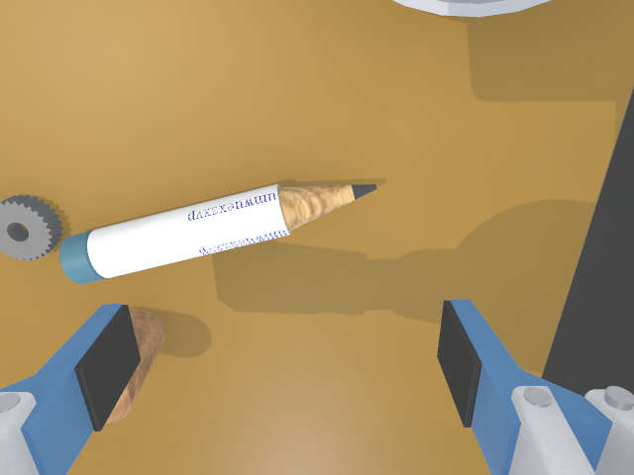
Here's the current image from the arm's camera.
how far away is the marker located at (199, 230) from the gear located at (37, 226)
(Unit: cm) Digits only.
5.9

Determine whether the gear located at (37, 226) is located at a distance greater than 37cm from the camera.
no

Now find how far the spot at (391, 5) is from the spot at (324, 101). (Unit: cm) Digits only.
3.5

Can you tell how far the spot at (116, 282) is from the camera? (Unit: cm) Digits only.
16.7

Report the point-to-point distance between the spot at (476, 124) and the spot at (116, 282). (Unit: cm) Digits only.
14.6

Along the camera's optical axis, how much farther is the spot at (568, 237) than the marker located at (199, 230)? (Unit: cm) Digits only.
2.4

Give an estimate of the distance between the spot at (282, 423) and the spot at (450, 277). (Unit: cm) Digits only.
10.2

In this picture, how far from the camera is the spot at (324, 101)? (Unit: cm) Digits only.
14.2

